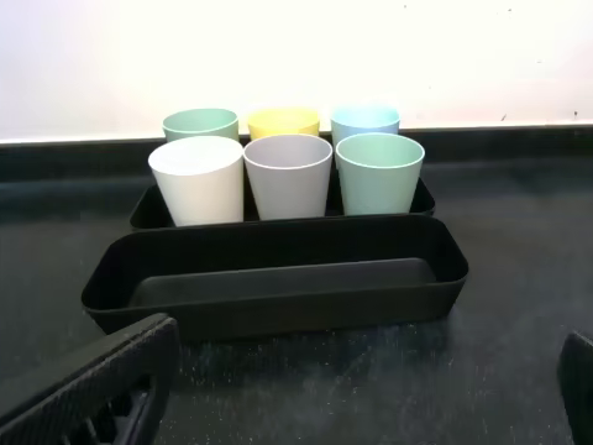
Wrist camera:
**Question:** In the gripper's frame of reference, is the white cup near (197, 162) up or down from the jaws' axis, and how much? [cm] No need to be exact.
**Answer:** It's 3 cm down.

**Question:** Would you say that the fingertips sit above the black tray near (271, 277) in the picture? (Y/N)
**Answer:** N.

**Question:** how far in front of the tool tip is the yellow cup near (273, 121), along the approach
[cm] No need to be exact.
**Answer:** 33 cm ahead.

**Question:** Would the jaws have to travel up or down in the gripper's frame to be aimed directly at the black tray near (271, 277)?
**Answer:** It's down.

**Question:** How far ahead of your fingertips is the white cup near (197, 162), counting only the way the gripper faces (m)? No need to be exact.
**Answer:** Around 0.24 m forward.

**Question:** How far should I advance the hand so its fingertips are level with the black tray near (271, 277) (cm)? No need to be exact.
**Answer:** 20 cm from the fingertips.

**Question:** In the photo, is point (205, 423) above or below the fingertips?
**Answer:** In the photo, point (205, 423) is below the fingertips.

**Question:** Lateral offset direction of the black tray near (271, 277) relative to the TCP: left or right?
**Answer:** Left, I think.

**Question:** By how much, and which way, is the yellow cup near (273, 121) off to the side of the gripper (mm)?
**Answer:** Estimate: 97 mm left.

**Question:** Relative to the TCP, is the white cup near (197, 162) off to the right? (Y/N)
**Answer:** N

